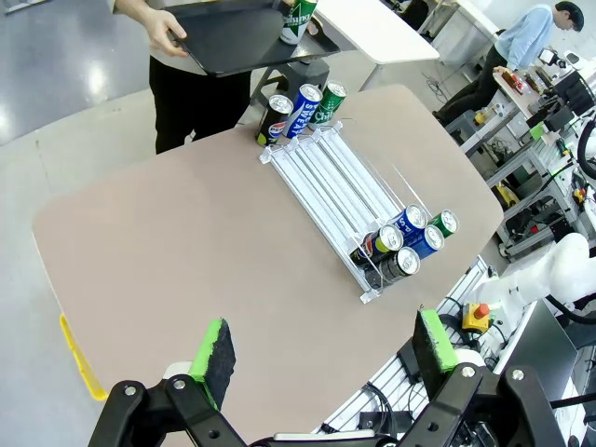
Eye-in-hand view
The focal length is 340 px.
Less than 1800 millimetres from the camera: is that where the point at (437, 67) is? nope
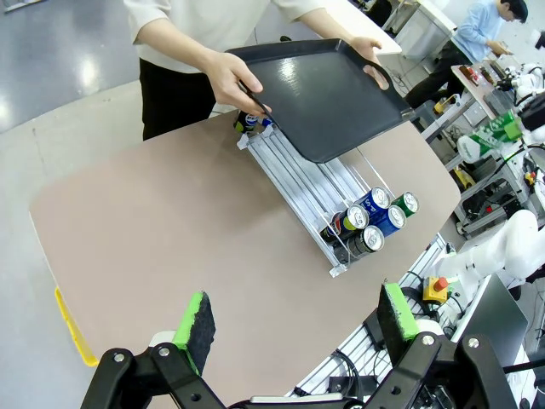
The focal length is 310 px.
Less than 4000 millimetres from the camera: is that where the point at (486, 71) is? yep
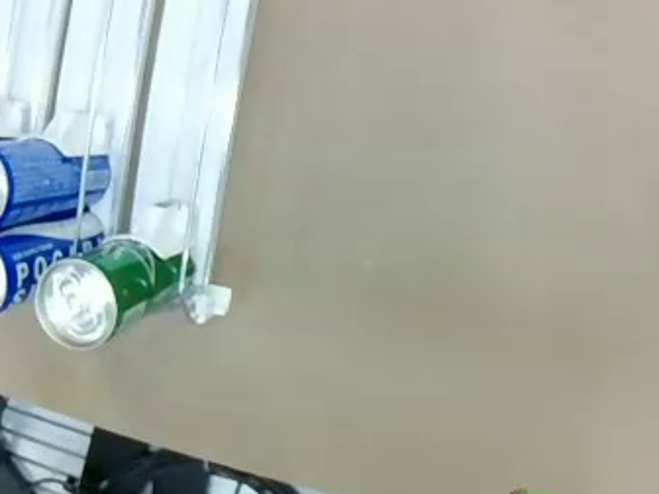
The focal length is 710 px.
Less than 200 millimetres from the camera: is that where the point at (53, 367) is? nope
